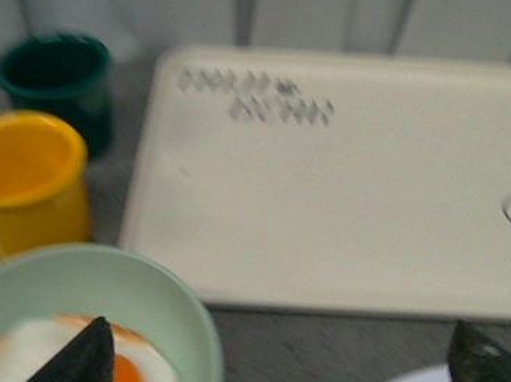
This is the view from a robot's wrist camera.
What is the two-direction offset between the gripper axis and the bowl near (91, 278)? It's 7.6 cm left and 9.5 cm down.
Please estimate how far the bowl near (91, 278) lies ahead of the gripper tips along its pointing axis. The bowl near (91, 278) is 15.9 cm ahead.
